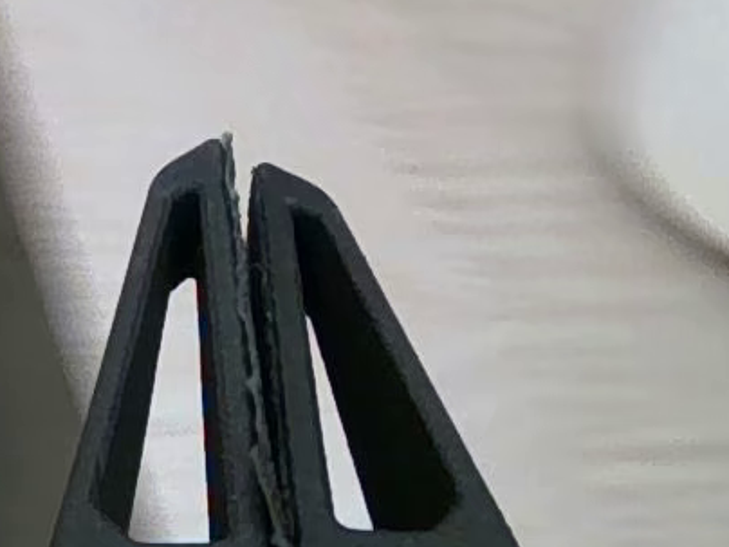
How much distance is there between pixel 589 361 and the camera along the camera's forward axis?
574 millimetres

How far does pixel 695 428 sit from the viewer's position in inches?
21.90

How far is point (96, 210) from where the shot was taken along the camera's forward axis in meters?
0.60

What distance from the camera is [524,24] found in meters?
0.75

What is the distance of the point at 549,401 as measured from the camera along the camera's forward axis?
1.821 ft

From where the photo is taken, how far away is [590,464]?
53.5cm

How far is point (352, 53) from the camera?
28.02 inches

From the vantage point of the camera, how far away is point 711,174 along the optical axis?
2.001 feet

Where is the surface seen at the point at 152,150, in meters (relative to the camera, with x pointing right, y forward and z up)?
(-0.115, 0.628, 0.066)

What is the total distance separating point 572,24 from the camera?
2.466ft
